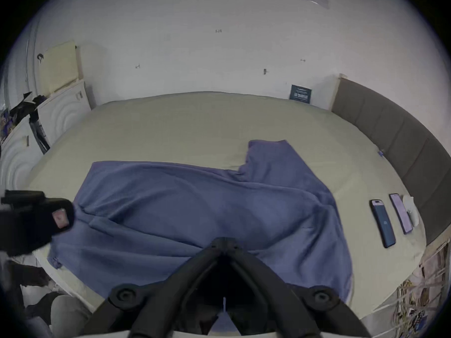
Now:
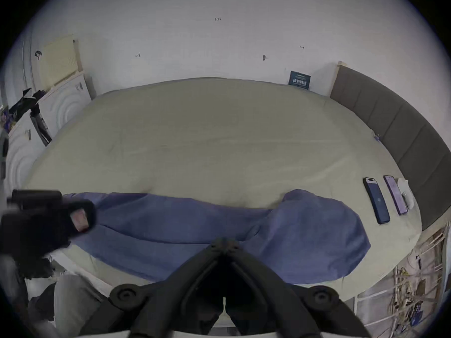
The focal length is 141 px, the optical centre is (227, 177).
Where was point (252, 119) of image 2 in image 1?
[254, 139]
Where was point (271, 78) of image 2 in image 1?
[272, 92]
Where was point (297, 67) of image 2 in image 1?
[298, 81]
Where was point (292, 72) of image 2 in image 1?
[292, 86]
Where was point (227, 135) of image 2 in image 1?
[228, 158]
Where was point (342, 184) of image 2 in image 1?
[349, 209]
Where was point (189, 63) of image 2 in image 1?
[189, 76]
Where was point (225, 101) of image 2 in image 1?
[225, 118]
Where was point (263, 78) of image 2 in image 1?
[263, 93]
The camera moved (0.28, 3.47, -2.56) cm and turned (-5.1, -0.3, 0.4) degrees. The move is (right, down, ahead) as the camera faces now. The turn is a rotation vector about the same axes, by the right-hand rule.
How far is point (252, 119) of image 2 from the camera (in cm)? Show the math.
Match in image 1: (254, 139)
Lens distortion: small
With the camera's turn undone = (254, 139) rotated by (5.1, 0.3, -0.4) degrees = (255, 125)
Parallax in y = 125 - 119 = 6 px, too small to triangulate
Estimated depth ~ 43.1 cm
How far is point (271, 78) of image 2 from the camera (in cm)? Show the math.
Match in image 1: (272, 92)
Lens distortion: too large to triangulate
Estimated depth ~ 86.9 cm
